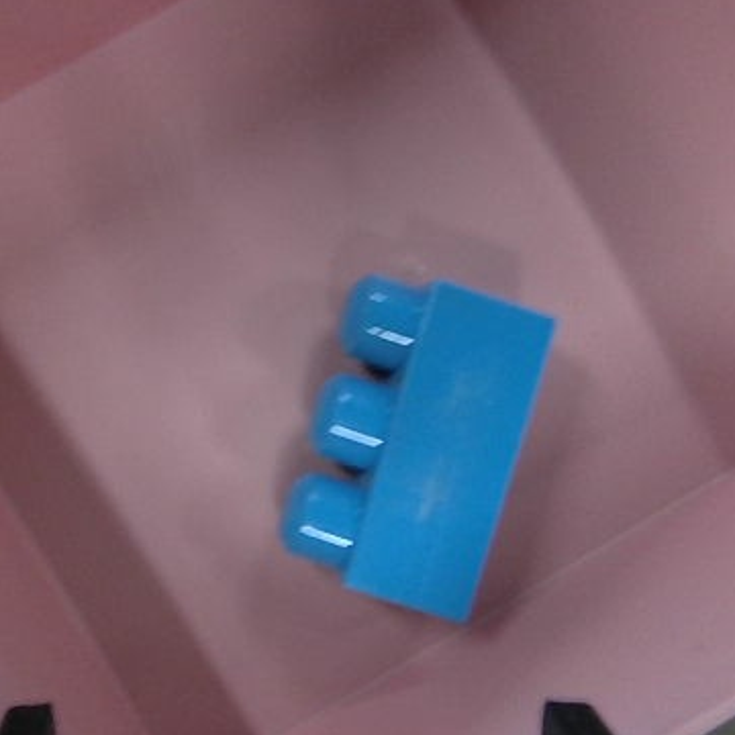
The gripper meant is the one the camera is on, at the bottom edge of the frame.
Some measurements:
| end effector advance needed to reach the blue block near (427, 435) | 11.9cm |
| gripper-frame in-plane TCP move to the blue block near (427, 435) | Right: 4.3cm, up: 3.0cm |
